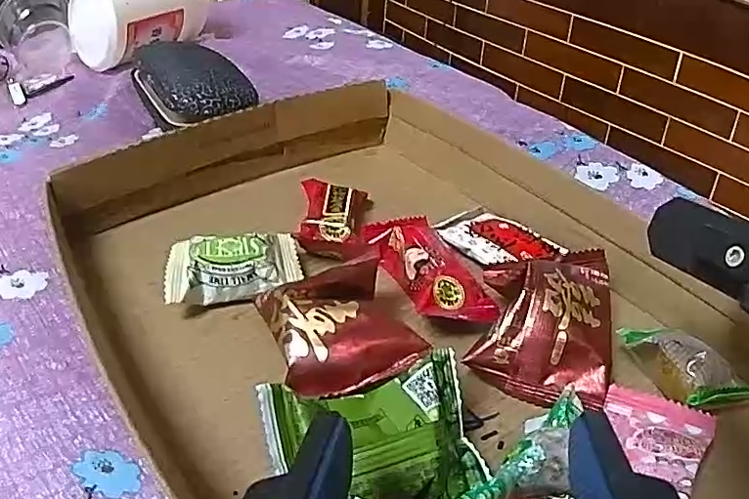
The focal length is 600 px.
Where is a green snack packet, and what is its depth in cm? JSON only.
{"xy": [212, 267], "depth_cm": 21.6}
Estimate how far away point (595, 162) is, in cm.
34.8
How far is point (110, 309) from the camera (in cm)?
21.6
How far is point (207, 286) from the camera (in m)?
0.217
